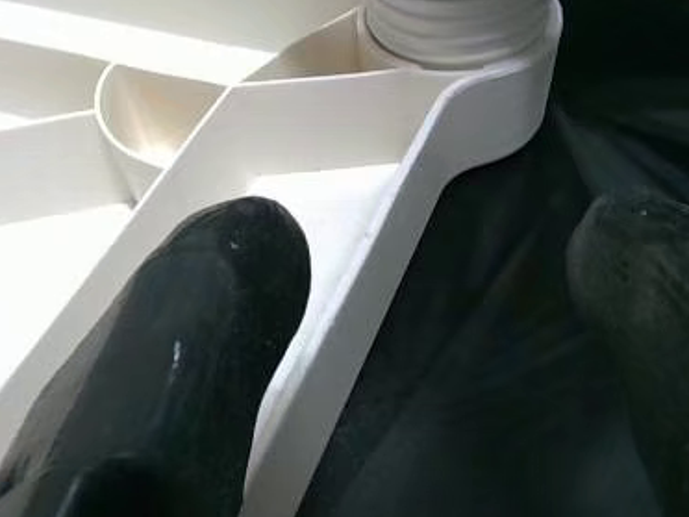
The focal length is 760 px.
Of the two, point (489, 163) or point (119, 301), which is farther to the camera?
point (489, 163)

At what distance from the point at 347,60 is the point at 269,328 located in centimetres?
11.7

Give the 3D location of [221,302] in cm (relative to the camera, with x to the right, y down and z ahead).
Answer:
(-1.2, 0.4, 7.4)

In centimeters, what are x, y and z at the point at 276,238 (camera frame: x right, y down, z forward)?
(-0.8, -0.3, 9.2)

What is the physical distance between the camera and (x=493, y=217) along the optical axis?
0.196 m

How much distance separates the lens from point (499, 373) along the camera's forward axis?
16.9 centimetres

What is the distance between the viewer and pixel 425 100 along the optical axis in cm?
17.7

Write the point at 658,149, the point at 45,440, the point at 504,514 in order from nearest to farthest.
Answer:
the point at 45,440 < the point at 504,514 < the point at 658,149

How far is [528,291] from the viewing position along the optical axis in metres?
0.181

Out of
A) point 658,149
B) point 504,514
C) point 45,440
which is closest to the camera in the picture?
point 45,440

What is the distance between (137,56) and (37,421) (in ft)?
0.545

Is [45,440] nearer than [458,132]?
Yes

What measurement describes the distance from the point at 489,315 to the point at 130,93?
0.106 m

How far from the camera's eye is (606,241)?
0.090 m

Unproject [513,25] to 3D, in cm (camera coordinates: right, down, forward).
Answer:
(3.9, -5.4, 16.8)

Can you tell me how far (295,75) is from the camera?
18.7cm

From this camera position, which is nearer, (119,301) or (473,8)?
(119,301)

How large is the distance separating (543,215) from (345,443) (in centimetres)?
7.8

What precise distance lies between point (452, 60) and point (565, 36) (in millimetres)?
75

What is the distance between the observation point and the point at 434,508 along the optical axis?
0.503 feet

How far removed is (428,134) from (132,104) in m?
0.079

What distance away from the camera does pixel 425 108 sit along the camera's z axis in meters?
0.178

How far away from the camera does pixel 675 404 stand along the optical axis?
74 millimetres
